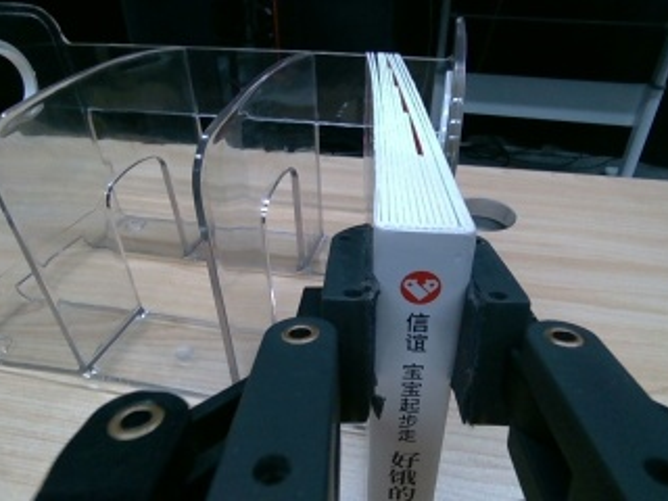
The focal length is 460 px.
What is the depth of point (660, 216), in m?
0.35
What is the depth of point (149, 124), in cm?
26.1
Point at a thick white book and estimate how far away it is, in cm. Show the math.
Position in the image: (428, 270)
Endpoints: (376, 277), (468, 277)
Span in the image = 468 − 376 = 92 px
Physical span ≈ 1.6 cm
Depth = focal length × physical span / span in the image = 460 × 1.6 / 92 = 8.0 cm
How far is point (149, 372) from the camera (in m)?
0.22
